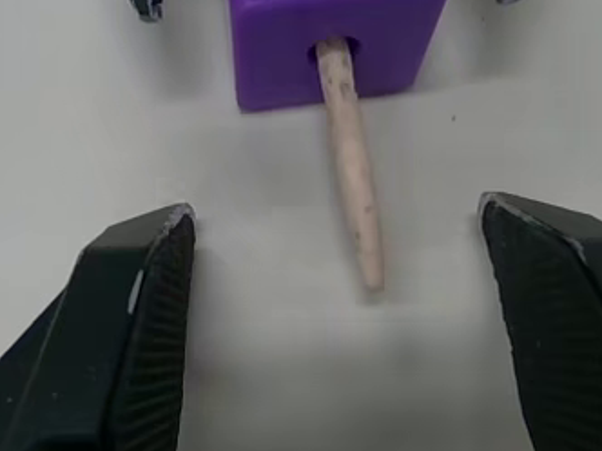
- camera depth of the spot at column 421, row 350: 10 cm.
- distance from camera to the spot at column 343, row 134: 10 cm.
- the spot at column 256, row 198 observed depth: 11 cm.
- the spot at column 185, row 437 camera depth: 9 cm.
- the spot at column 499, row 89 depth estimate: 11 cm.
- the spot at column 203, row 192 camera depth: 11 cm.
